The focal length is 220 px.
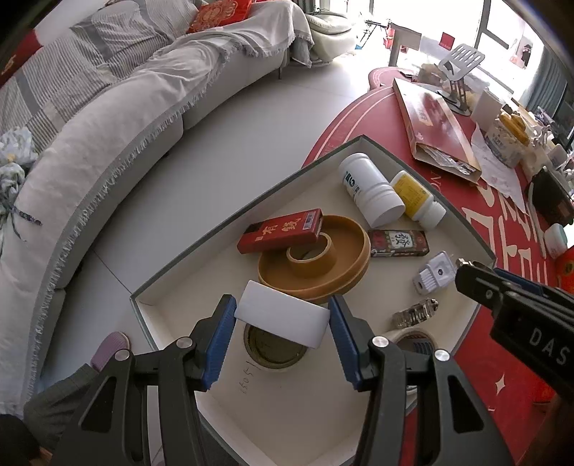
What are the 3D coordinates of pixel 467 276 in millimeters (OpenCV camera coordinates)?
(117, 20, 101)

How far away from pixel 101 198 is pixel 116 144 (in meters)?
0.166

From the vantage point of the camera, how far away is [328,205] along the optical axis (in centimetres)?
21.2

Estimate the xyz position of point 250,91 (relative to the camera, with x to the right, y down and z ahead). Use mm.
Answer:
(-195, -958, 1130)

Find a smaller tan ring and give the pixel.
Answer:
(311, 250)

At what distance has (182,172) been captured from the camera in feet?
2.757

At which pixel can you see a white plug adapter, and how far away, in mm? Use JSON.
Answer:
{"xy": [432, 272], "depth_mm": 160}

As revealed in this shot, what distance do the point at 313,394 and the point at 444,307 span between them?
5.63 inches

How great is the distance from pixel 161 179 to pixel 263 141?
481 millimetres

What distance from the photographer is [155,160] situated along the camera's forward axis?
0.674m

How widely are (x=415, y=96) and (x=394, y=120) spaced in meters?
0.111

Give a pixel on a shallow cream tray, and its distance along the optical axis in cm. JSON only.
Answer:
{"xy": [329, 382], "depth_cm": 14.4}

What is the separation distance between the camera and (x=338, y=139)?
262 millimetres

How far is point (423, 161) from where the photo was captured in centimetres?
24.5

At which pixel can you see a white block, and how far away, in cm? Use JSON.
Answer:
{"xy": [281, 319], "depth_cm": 10.7}

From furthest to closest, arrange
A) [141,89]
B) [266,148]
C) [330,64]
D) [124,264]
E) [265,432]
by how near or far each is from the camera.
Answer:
1. [330,64]
2. [266,148]
3. [124,264]
4. [141,89]
5. [265,432]

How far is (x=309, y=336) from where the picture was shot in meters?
0.104

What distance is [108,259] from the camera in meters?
0.679

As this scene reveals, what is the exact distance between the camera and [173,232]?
0.719 m

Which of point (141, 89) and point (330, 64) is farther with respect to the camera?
point (330, 64)

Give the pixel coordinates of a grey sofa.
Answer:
(90, 143)

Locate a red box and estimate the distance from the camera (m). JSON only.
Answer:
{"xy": [280, 231], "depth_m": 0.166}

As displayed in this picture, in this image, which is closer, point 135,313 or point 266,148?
point 135,313
